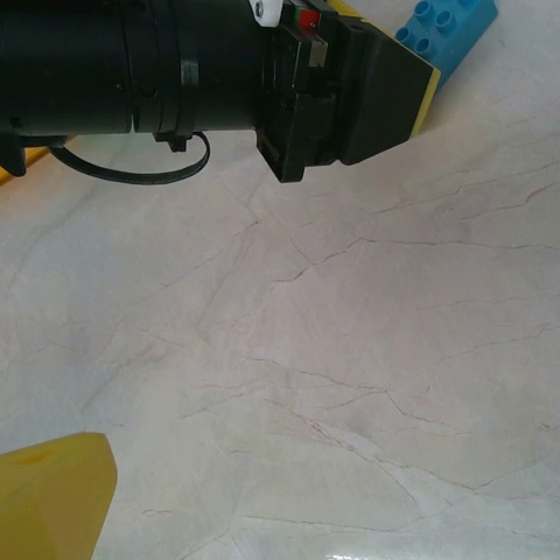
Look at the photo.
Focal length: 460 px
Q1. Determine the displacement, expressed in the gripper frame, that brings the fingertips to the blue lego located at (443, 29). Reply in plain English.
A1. About 2.1 inches to the right, 3.4 inches up and 7.7 inches forward.

